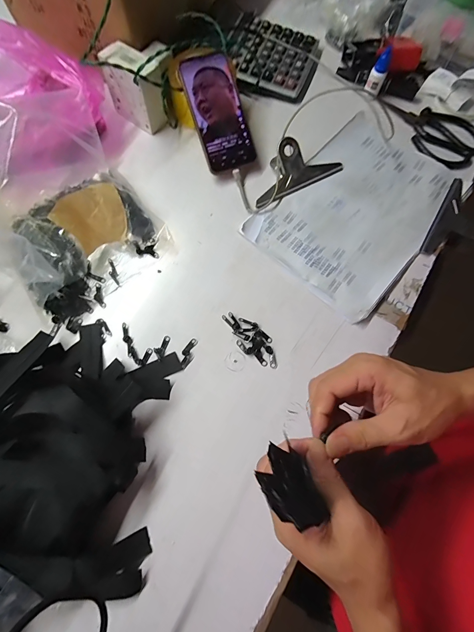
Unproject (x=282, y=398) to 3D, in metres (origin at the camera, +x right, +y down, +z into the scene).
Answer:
(0.055, 0.100, 0.382)

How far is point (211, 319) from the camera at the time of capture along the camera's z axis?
0.413 m

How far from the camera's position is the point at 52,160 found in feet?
1.520

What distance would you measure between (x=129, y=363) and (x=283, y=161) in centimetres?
35.5

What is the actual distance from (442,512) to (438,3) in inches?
29.45

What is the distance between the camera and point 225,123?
18.51 inches

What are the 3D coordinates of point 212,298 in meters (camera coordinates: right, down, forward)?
(-0.033, -0.023, 0.422)

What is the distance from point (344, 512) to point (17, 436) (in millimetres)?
307

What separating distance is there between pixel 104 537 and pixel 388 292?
438 millimetres

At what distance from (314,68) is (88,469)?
701mm

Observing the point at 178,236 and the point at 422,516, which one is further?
the point at 178,236

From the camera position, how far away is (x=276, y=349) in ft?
1.319

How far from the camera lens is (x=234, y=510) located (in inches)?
13.42

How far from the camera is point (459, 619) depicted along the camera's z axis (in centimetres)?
26.5

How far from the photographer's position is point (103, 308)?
16.49 inches

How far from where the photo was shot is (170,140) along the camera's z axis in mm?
521

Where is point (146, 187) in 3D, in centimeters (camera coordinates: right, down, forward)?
(-14.0, -19.9, 49.3)

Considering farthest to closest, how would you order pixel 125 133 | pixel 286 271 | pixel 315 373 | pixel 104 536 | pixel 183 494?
1. pixel 125 133
2. pixel 286 271
3. pixel 315 373
4. pixel 183 494
5. pixel 104 536

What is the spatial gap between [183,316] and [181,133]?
0.319 meters

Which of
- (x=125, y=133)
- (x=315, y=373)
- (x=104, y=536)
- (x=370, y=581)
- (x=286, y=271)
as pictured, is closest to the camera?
(x=370, y=581)

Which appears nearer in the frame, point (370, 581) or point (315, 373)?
point (370, 581)

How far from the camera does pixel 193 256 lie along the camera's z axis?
0.451 m

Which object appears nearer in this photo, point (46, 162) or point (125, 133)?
point (46, 162)
